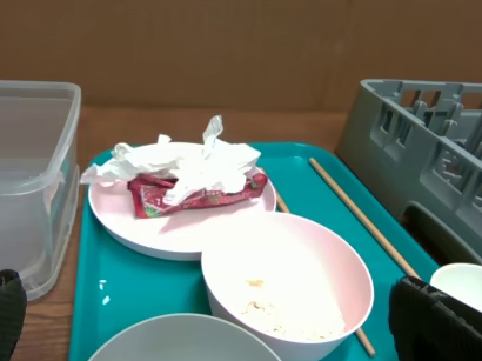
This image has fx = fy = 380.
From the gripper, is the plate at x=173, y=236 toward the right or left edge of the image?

left

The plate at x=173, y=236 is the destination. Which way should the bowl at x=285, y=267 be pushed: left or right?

left

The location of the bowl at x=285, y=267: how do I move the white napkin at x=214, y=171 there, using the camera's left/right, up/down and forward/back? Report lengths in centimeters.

5.8 centimetres right / 7.9 centimetres down / 5.3 centimetres back

